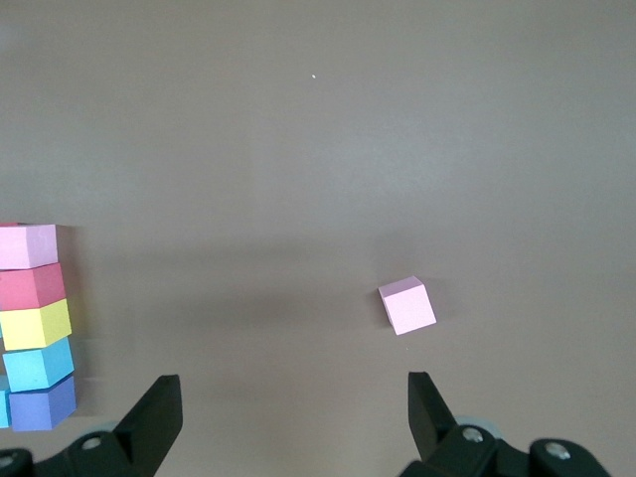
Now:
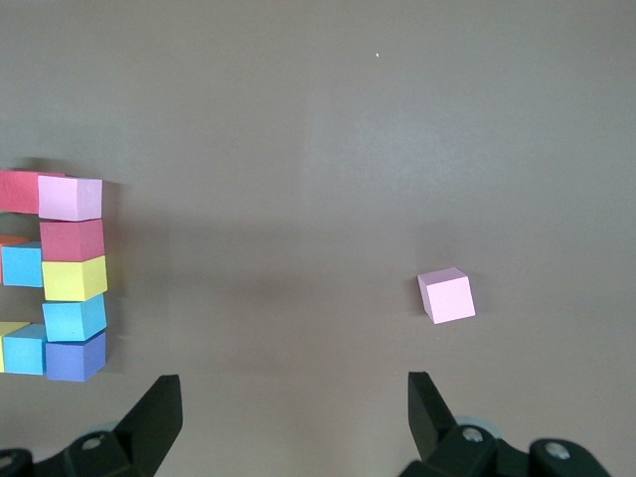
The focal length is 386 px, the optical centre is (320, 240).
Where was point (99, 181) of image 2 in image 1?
[52, 226]
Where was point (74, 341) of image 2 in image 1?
[38, 389]
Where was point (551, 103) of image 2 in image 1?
[488, 106]
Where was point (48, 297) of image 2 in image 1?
[8, 347]
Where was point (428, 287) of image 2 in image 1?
[387, 299]
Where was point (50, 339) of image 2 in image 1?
[13, 389]
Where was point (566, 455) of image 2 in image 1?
on the gripper
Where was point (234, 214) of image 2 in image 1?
[190, 244]
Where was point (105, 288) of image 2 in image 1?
[69, 332]
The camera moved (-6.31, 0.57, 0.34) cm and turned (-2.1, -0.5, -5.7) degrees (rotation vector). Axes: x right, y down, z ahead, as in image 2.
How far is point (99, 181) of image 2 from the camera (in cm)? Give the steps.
In image 1: (52, 226)
Lens distortion: small
Corrected for the turn = (52, 226) rotated by (2.1, 0.5, 5.7) degrees = (59, 186)
Parallax in x = 59 - 99 = -40 px
Pixels from centre = 59 - 320 = -261 px
Depth = (focal length × move right - pixels from centre × move ahead) / parallax = (386 × (-6.31) - (-261) × 0.34) / (-40) = (-2435.66 - (-88.74)) / (-40) = -2346.92 / (-40) = 58.7 cm
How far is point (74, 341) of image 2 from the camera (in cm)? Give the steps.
In image 1: (38, 389)
Lens distortion: small
Corrected for the turn = (38, 389) rotated by (2.1, 0.5, 5.7) degrees = (34, 344)
Parallax in x = 34 - 74 = -40 px
Pixels from centre = 34 - 320 = -286 px
Depth = (focal length × move right - pixels from centre × move ahead) / parallax = (386 × (-6.31) - (-286) × 0.34) / (-40) = (-2435.66 - (-97.24)) / (-40) = -2338.42 / (-40) = 58.5 cm
